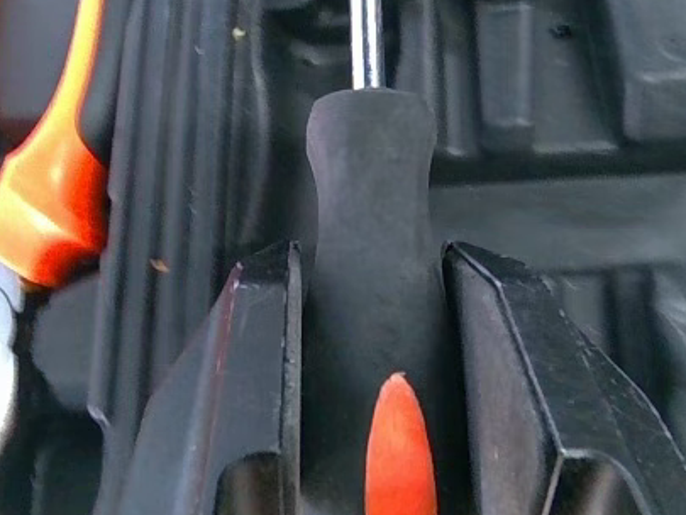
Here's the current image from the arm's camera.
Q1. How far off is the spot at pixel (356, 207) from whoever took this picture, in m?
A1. 0.090 meters

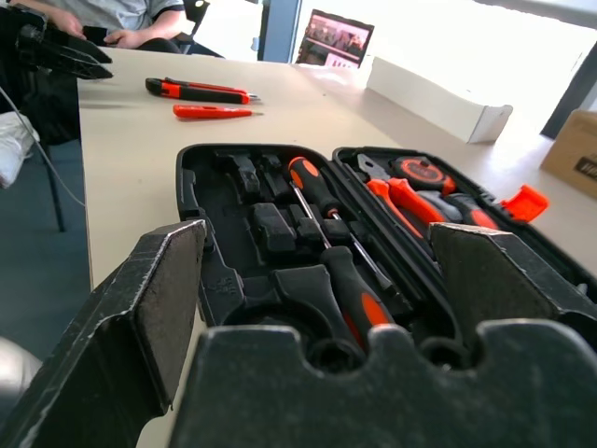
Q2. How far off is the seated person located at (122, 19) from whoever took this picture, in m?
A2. 1.330 meters

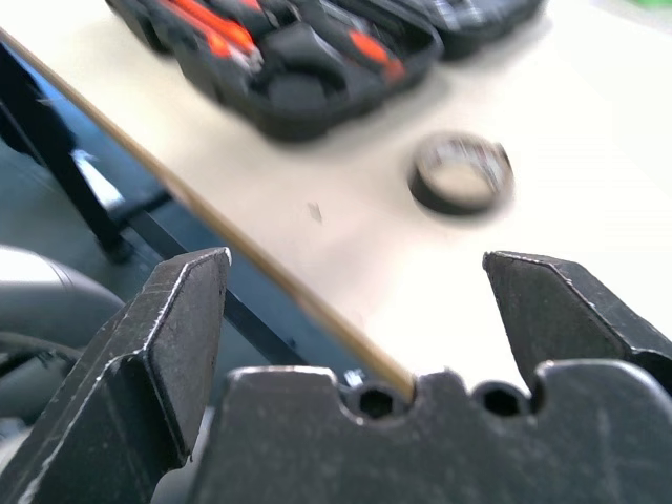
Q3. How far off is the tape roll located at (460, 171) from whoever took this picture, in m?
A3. 0.233 meters

